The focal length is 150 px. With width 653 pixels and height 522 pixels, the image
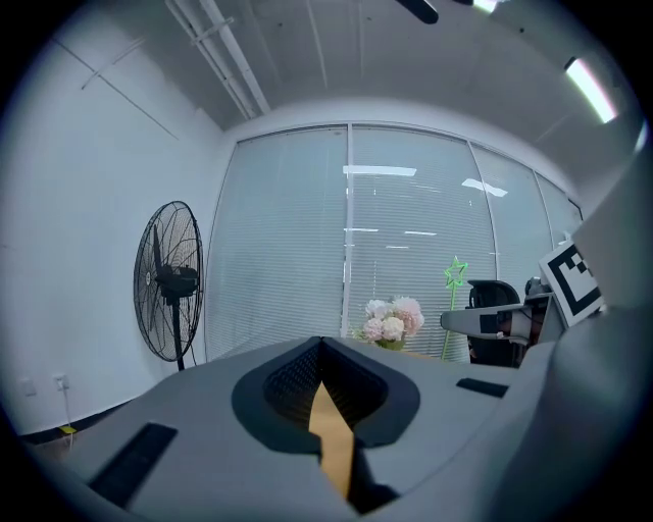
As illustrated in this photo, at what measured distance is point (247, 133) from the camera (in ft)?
3.968

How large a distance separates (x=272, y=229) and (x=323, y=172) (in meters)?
0.562

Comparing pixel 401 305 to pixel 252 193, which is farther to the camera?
pixel 252 193

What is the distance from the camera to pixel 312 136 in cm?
110.9

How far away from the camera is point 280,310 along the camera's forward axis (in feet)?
3.185

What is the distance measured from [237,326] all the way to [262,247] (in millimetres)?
623

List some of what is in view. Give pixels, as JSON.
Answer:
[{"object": "star", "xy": [455, 272]}]

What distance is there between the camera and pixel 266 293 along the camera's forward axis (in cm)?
99.7

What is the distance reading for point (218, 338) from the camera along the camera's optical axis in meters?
1.012

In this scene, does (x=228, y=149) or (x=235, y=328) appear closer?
(x=235, y=328)

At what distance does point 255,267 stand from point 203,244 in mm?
557

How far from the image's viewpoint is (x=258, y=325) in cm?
97.9

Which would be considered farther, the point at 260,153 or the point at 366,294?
the point at 260,153

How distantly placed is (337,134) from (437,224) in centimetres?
107.1

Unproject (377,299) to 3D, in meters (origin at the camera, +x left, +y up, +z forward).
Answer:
(-0.316, -0.235, 0.902)

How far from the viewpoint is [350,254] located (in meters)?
0.951

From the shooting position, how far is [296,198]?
1050 mm

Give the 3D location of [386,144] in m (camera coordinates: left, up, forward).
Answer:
(-0.485, 0.933, 1.010)
